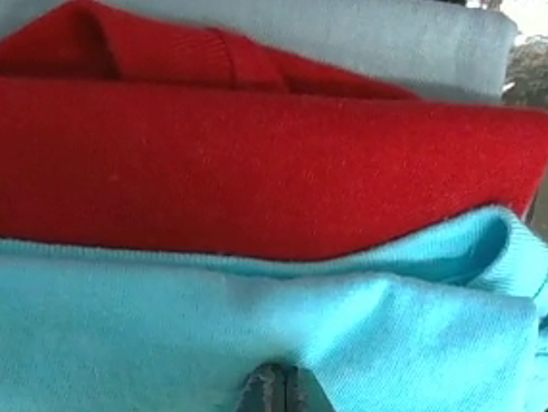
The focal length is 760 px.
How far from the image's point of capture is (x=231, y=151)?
134mm

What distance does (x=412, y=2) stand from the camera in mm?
150

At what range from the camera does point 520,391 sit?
0.153 metres

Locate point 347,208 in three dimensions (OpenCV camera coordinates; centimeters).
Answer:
(1.4, 0.1, 14.2)

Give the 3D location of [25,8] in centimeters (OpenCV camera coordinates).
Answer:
(-4.4, -3.5, 13.9)

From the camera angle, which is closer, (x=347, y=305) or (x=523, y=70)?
(x=347, y=305)

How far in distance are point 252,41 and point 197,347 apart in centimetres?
5.7

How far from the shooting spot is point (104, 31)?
132mm

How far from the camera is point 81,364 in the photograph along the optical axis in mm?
137

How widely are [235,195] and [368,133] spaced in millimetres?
26

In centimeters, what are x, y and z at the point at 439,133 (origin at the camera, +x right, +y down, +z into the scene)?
(3.1, -1.3, 14.2)

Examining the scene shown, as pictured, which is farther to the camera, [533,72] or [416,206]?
[533,72]

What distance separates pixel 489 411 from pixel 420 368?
1.9cm

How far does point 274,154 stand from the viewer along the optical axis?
0.445 feet

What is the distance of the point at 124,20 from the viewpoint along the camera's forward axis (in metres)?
0.133

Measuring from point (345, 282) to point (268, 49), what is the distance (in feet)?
0.150

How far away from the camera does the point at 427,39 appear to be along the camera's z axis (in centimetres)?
14.9

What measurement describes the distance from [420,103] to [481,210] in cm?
2.4

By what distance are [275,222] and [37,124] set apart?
45 millimetres

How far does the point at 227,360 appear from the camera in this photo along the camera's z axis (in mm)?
140

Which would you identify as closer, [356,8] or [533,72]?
[356,8]
